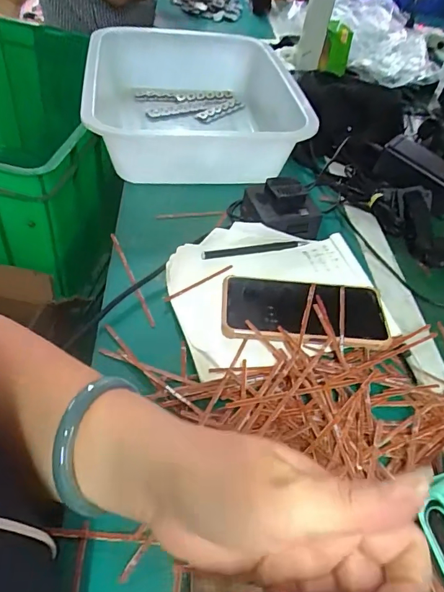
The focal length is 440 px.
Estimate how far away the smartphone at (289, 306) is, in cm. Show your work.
Opposite edges: (221, 307), (385, 317)
Actual span parallel to the image plane: about 16.2 cm
Span in pixels = sqrt((385 - 221)^2 + (317 - 307)^2) = 164 px
Depth = focal length * actual span / span in pixels = 440 * 16.2 / 164 = 43.5 cm
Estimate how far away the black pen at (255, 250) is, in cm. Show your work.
Opposite edges: (201, 256), (307, 242)
Actual span parallel to the image plane: about 12.0 cm
Span in pixels = sqrt((307 - 201)^2 + (256 - 242)^2) = 107 px
Depth = focal length * actual span / span in pixels = 440 * 12.0 / 107 = 49.3 cm
